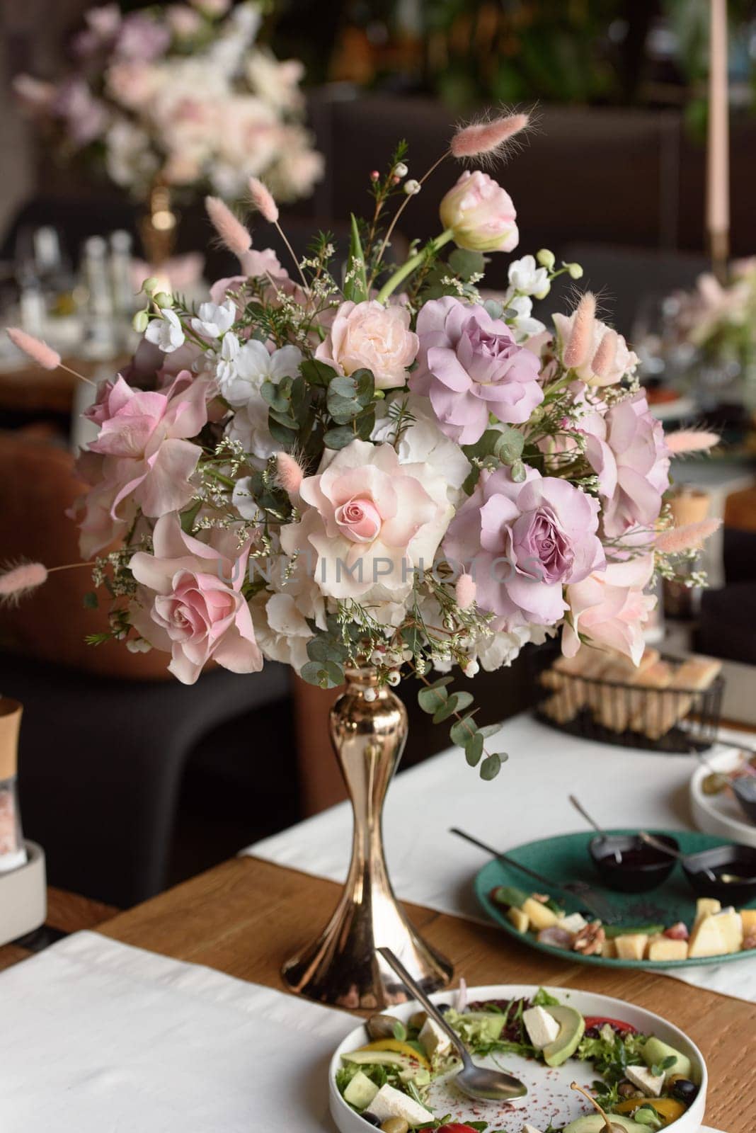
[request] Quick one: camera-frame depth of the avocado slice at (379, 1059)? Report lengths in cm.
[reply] Looks like 166.4 cm.
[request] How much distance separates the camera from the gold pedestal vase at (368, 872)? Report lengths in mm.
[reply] The camera is 1817 mm from the gold pedestal vase at (368, 872).
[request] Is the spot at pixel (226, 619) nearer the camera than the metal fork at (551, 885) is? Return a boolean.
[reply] true
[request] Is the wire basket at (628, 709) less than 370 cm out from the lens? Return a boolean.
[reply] true
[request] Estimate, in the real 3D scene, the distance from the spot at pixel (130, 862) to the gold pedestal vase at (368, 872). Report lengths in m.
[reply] Just about 1.104 m.
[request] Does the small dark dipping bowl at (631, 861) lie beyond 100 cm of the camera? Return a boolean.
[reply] true
